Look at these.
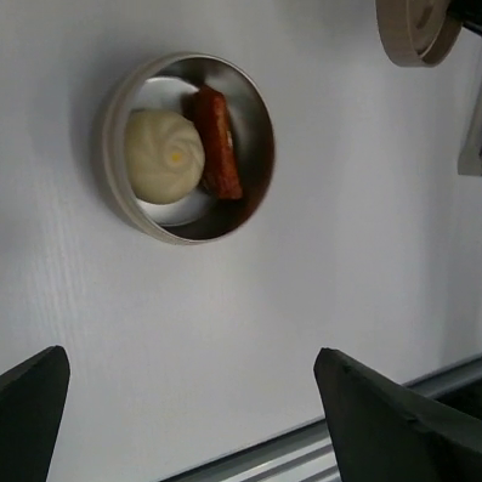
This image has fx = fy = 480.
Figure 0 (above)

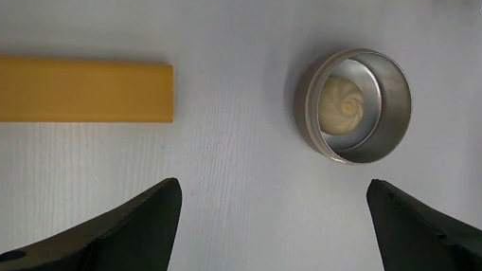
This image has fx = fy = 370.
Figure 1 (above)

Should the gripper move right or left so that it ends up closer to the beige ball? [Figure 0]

Left.

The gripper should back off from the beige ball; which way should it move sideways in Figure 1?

Left.

